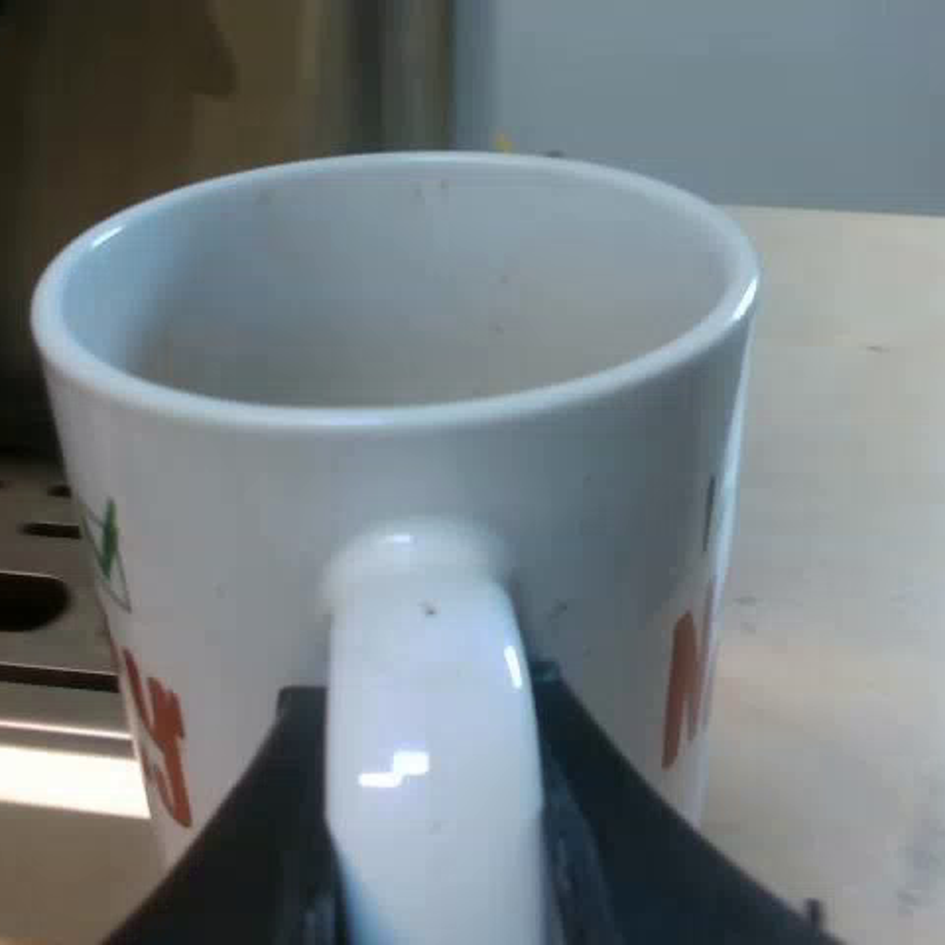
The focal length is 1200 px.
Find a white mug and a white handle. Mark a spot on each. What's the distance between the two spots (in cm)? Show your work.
White mug: pixel (365, 373), depth: about 18.1 cm
White handle: pixel (436, 776), depth: about 8.9 cm
Offset in the image plane: about 4.0 cm
Depth offset = 18.1 - 8.9 = 9.2 cm
Straight-line distance = sqrt(offset in the image plane^2 + depth offset^2) = sqrt(4.0^2 + 9.2^2) = 10.0 cm
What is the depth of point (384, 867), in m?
0.085
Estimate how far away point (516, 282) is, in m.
0.175
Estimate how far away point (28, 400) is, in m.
0.337
